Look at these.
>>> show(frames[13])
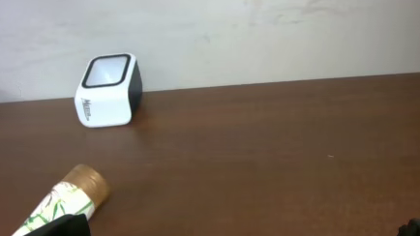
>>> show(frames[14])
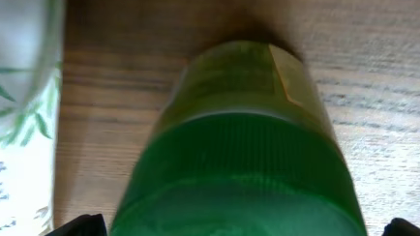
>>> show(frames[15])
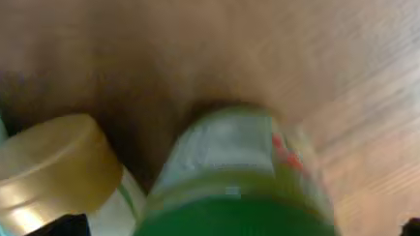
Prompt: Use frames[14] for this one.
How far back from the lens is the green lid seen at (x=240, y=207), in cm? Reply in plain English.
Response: It's roughly 6.5 cm from the lens.

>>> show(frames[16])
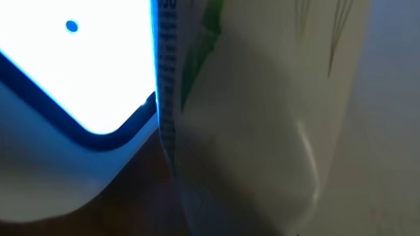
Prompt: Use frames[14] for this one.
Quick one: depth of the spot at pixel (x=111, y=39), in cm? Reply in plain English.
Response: Looks like 13.8 cm.

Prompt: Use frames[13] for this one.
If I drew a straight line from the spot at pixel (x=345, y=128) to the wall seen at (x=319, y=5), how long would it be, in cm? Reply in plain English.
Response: About 23.9 cm.

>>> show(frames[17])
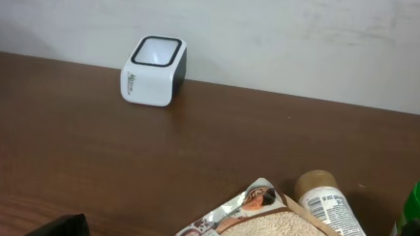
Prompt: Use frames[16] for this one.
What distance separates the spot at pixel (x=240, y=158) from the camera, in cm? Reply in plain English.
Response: Somewhere near 6.5 cm.

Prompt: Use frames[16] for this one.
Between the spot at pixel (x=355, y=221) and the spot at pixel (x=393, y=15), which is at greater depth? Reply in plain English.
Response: The spot at pixel (x=355, y=221) sits farther back.

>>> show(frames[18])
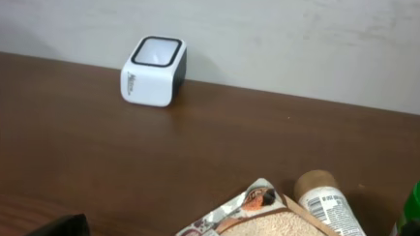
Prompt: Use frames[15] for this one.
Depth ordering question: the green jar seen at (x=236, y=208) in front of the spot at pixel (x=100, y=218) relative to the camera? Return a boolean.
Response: True

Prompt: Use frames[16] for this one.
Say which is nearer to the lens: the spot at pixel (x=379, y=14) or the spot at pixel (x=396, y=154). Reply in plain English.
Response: The spot at pixel (x=379, y=14), it seems.

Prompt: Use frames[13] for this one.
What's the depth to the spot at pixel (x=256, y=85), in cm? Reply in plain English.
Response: Estimated at 62.1 cm.

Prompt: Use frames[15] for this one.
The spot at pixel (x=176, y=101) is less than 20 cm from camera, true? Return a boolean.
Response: True

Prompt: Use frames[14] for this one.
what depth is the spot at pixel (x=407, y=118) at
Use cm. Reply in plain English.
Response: Somewhere near 14.1 cm.

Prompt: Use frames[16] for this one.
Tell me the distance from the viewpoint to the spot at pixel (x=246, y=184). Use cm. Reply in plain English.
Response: That's 6.6 cm.

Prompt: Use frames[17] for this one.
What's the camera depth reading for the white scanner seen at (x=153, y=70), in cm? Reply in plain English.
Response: The camera is 52.9 cm from the white scanner seen at (x=153, y=70).

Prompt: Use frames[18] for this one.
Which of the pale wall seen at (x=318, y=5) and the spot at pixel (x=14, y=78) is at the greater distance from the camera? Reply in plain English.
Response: The spot at pixel (x=14, y=78) lies farther out.

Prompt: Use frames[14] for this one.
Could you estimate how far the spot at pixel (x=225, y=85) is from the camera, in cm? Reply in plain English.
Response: 9.4 cm, roughly.

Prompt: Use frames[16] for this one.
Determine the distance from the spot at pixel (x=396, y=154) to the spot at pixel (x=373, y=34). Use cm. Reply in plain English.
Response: Somewhere around 9.8 cm.

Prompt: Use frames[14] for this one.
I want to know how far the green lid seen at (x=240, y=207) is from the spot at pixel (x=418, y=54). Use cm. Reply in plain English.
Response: ~11.1 cm

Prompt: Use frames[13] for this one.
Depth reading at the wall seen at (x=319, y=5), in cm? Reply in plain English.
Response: 54.6 cm from the camera.

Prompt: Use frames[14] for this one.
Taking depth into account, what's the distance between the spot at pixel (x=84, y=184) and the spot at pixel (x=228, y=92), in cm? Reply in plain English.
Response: Close to 13.4 cm.

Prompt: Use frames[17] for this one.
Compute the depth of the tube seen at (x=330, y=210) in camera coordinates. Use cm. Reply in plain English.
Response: 27.4 cm or so.

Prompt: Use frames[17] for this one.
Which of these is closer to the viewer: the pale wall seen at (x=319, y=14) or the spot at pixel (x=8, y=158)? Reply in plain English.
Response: The spot at pixel (x=8, y=158) is nearer.

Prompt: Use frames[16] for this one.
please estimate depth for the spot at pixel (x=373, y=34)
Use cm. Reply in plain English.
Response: About 16.3 cm from the camera.

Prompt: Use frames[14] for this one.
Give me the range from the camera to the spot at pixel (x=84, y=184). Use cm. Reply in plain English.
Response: Its depth is about 18.9 cm.

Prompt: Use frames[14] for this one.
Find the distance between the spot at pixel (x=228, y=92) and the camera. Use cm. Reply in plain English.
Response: It's about 9.0 cm away.

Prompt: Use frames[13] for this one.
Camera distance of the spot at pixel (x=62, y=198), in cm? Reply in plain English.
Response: I'd say 32.3 cm.

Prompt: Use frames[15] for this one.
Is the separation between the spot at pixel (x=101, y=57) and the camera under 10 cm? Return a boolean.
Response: False

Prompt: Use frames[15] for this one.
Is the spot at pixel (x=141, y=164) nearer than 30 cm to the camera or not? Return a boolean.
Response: True

